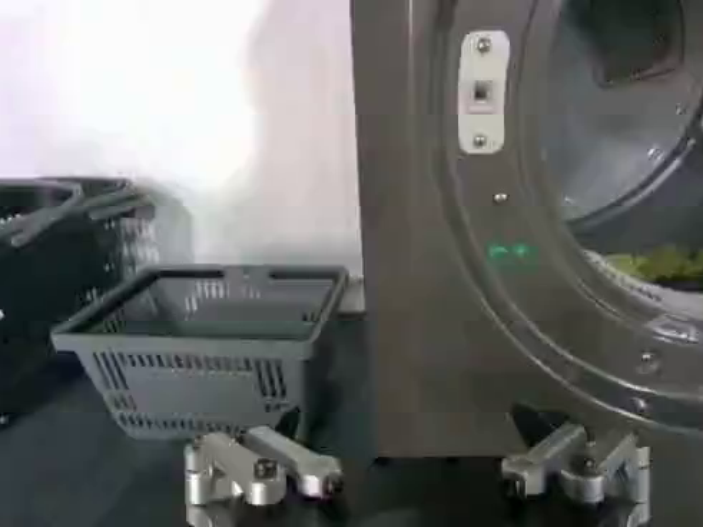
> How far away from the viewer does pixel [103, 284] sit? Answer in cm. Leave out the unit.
61.3
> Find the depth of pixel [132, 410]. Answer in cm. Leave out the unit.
47.2
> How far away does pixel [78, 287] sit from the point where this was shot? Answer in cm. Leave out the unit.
57.8
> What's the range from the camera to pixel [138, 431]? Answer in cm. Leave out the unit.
48.2
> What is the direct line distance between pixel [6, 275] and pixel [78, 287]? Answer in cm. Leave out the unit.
8.8
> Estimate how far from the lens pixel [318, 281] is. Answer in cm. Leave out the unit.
55.2
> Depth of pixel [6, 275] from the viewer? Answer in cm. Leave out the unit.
49.5
